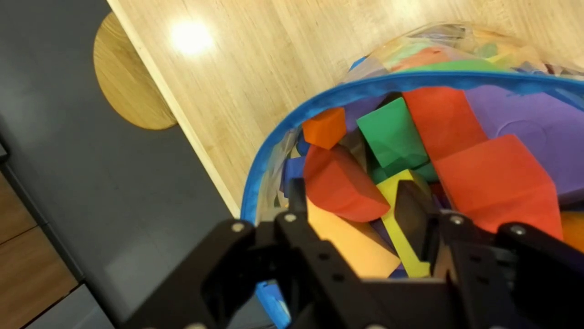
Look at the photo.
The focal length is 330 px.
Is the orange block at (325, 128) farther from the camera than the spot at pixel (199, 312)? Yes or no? yes
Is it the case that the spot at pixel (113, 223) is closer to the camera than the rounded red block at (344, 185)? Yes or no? no
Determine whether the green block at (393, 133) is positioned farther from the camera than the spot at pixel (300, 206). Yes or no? yes
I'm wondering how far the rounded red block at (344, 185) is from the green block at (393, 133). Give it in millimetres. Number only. 56
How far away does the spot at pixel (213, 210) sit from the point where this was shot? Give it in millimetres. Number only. 1871
